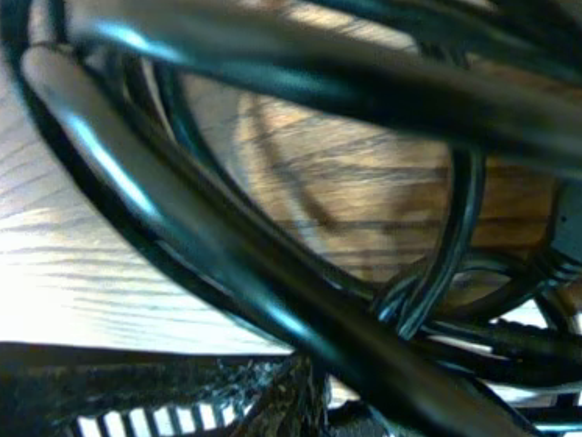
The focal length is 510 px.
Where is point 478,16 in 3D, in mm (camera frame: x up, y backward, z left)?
(27, -64, -25)

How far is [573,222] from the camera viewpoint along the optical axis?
0.075 metres

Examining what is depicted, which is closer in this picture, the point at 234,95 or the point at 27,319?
the point at 234,95

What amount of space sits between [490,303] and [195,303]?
100mm

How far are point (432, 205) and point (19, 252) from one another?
186mm

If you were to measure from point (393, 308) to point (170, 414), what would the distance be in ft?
0.181

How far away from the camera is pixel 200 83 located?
0.117 metres

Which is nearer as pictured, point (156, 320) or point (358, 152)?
point (358, 152)

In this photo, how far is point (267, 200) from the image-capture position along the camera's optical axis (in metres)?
0.125

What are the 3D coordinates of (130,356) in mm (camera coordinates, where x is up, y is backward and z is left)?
(-30, -118, 34)

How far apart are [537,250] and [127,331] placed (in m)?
0.164

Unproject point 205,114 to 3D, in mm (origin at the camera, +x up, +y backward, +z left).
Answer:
(24, -122, 20)

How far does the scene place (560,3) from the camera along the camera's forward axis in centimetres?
5.8

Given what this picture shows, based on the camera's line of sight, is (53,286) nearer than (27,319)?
Yes

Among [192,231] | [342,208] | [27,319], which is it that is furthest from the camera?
[27,319]

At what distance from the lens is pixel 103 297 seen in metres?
0.202

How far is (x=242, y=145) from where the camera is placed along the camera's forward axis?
0.120 metres

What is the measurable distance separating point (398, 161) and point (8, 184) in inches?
6.19

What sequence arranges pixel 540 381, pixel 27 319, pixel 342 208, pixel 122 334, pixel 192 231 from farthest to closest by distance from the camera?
1. pixel 27 319
2. pixel 122 334
3. pixel 342 208
4. pixel 540 381
5. pixel 192 231

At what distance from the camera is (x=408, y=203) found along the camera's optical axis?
4.00 inches

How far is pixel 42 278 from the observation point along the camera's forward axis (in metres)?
0.224

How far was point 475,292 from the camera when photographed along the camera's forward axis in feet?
0.339

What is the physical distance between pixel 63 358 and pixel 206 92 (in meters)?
0.064
